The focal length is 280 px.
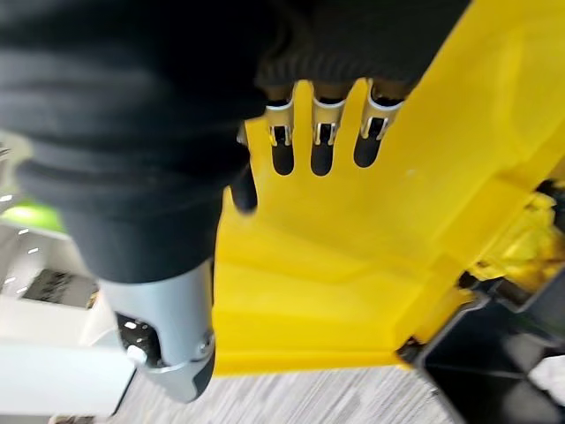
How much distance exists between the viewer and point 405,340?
0.29 meters

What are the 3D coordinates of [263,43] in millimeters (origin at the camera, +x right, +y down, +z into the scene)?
(-1, -34, 53)

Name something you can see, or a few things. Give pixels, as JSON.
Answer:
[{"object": "yellow lid", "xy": [353, 257]}]

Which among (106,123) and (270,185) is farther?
(270,185)

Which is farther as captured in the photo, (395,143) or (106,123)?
(395,143)

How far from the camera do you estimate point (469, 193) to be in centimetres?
23.7

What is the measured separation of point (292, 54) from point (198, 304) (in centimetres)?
6.6

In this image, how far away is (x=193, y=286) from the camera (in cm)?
7.2

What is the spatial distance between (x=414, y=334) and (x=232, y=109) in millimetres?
308

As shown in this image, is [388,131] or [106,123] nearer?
[106,123]

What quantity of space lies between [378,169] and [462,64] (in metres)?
0.08

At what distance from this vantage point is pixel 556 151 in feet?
0.73

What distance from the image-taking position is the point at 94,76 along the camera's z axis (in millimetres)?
42

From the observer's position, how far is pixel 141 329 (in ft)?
0.25

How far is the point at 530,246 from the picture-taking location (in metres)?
0.24

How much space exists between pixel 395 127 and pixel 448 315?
7.91 inches

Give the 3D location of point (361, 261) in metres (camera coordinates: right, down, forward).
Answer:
(0.080, 0.033, 0.241)

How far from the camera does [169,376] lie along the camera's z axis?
8.7 cm
